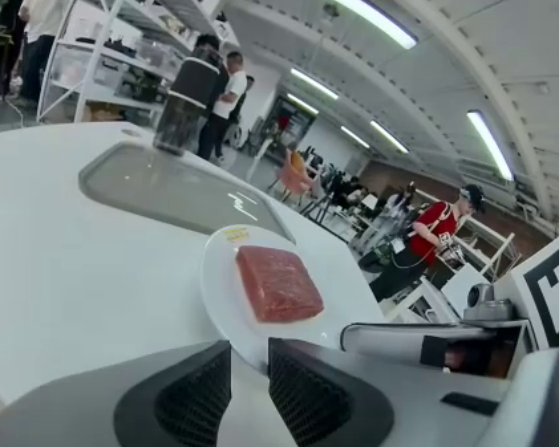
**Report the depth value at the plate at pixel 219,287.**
Roughly 12.5 cm from the viewpoint.

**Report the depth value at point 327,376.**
Roughly 6.5 cm from the viewpoint.

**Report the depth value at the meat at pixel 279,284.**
Roughly 14.0 cm from the viewpoint.

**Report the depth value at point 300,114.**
Roughly 495.2 cm from the viewpoint.

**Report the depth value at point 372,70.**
Roughly 294.7 cm from the viewpoint.

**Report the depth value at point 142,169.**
Roughly 30.1 cm from the viewpoint.

